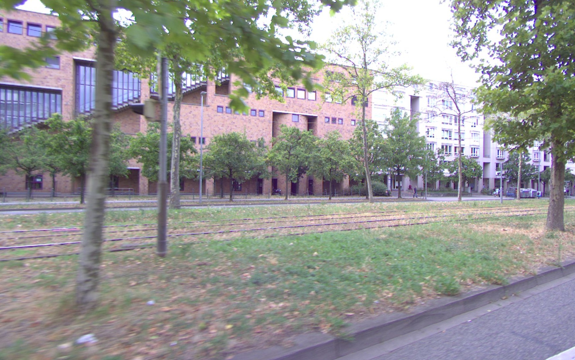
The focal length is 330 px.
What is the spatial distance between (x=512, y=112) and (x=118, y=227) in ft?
41.3

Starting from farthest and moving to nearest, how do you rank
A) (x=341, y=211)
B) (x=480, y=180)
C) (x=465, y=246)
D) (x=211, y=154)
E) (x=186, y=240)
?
1. (x=480, y=180)
2. (x=211, y=154)
3. (x=341, y=211)
4. (x=186, y=240)
5. (x=465, y=246)

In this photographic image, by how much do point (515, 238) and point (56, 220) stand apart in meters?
13.7

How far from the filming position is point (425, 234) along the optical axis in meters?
7.86

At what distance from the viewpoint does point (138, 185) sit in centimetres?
4312

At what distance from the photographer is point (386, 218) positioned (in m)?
12.7

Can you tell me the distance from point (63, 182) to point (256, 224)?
3908 centimetres

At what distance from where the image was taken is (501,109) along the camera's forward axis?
10.3 meters

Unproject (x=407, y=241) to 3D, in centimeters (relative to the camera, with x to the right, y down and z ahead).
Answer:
(258, 126, 694)

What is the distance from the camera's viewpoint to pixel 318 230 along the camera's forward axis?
9304 mm

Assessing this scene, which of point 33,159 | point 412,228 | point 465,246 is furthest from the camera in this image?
point 33,159

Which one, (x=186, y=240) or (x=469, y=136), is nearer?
(x=186, y=240)

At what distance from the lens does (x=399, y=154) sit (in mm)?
40639

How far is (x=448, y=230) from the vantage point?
8548mm

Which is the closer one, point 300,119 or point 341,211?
point 341,211

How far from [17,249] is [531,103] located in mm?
13064

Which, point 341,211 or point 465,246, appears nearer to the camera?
point 465,246

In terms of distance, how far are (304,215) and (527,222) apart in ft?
26.2

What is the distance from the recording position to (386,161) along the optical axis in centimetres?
4045

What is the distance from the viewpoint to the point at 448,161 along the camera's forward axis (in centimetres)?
5710

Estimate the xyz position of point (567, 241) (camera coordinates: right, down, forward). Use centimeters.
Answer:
(633, 133, 715)

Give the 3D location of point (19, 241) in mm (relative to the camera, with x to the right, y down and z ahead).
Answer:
(-6170, 1354, 7790)

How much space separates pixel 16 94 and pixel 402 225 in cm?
4771
